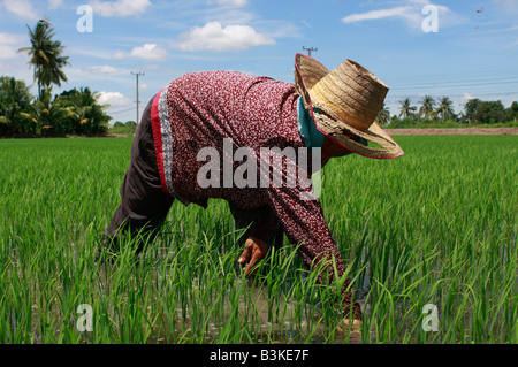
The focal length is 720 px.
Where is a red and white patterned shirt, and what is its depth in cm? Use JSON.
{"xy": [242, 127], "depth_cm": 214.4}
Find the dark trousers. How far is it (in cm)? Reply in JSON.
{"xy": [151, 195], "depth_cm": 239.3}
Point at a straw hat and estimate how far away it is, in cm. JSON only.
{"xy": [345, 105], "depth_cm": 203.6}
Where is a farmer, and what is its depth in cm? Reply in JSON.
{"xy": [254, 128], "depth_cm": 209.1}
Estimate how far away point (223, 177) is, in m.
2.237
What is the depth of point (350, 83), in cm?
202.6
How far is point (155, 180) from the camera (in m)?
2.377
